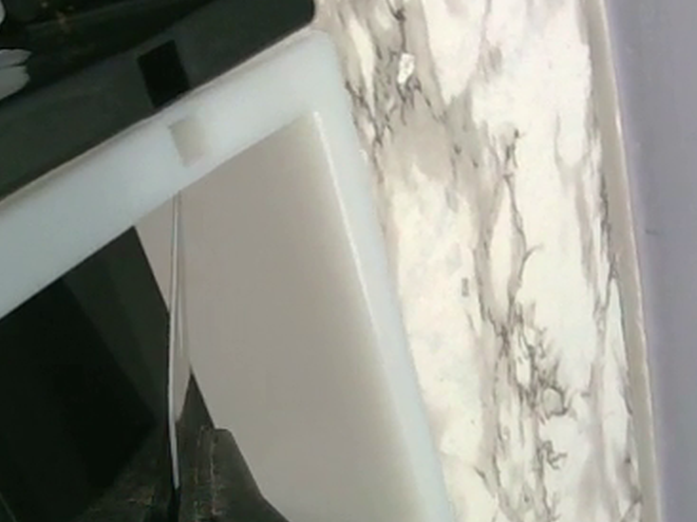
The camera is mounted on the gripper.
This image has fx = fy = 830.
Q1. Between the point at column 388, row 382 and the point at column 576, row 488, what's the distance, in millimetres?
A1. 320

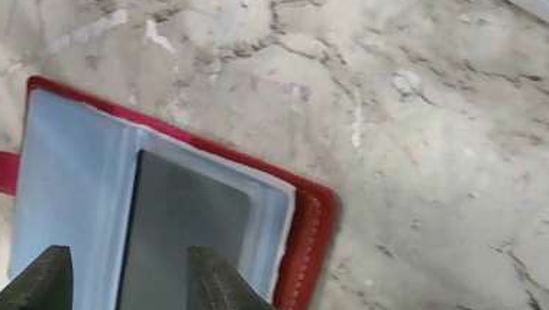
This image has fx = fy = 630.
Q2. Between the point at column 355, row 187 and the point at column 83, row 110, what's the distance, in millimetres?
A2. 120

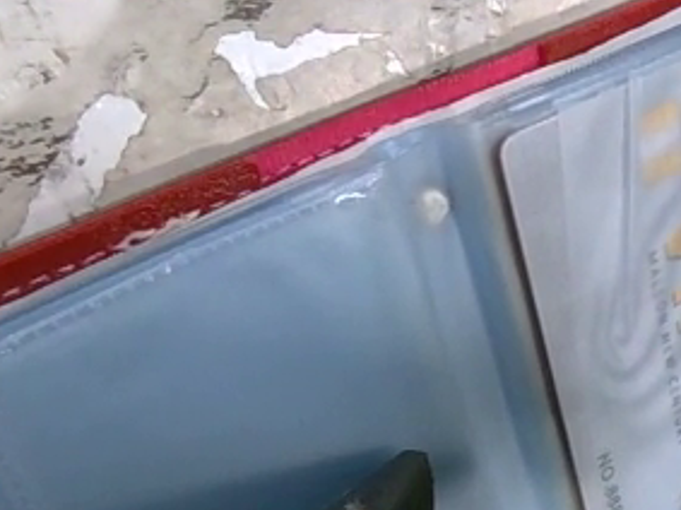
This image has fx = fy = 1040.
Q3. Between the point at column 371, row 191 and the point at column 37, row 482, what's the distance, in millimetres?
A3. 52

